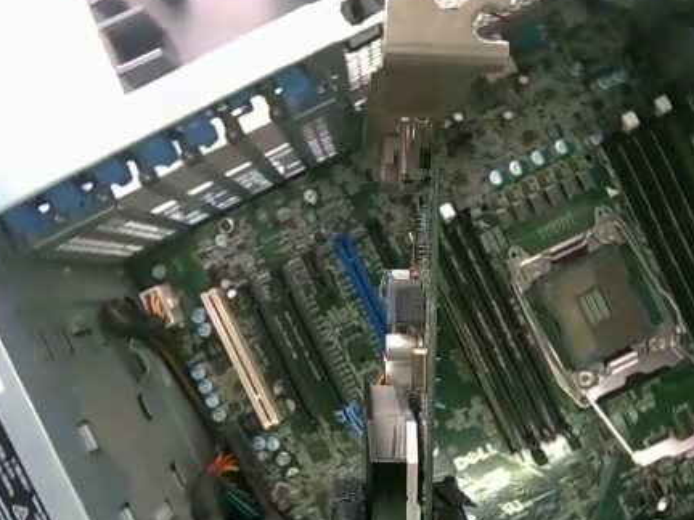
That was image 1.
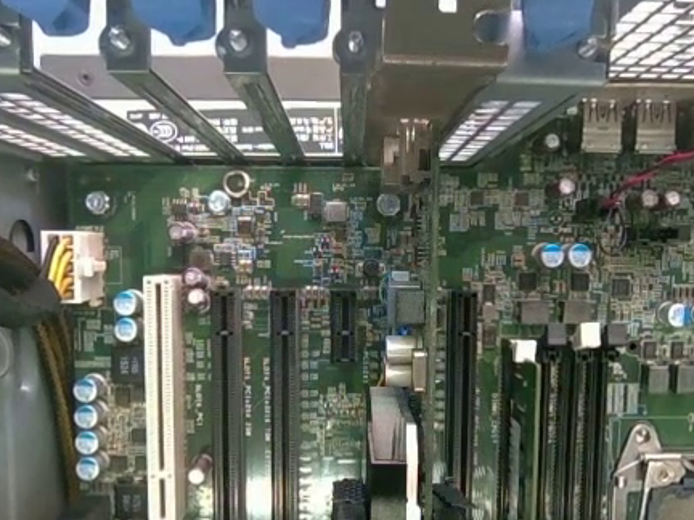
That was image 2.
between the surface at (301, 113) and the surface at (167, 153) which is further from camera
the surface at (167, 153)
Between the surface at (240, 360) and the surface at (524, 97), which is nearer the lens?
the surface at (524, 97)
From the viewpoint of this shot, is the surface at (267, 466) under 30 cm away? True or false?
true
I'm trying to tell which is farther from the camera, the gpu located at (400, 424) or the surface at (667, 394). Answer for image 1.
the surface at (667, 394)
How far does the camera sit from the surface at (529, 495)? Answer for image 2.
22.0 cm
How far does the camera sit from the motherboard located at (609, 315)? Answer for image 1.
36.0 cm
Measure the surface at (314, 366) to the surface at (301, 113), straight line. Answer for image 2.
9.8 cm
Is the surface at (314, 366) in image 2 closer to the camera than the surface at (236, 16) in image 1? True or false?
true
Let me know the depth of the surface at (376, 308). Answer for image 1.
36.5 cm
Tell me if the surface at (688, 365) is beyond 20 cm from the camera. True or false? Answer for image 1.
true
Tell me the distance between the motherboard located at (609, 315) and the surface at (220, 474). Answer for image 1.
23.6 cm
